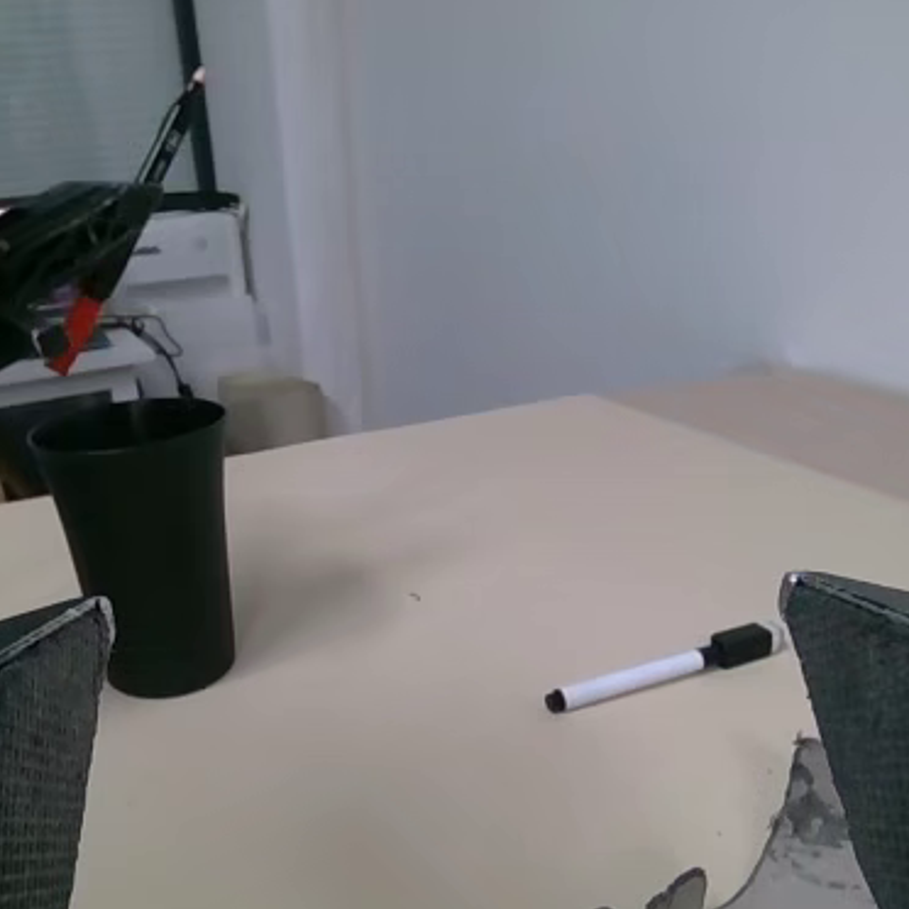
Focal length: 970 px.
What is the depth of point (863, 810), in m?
0.09
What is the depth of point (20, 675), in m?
0.08
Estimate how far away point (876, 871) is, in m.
0.08
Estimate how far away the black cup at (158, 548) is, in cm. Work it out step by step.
Physical span ≈ 6.0 cm
Opposite edges: (72, 553), (225, 545)
Span in pixels = sqrt((225 - 72)^2 + (553 - 545)^2) = 153 px
Depth = focal length * physical span / span in pixels = 970 * 6.0 / 153 = 38.0 cm
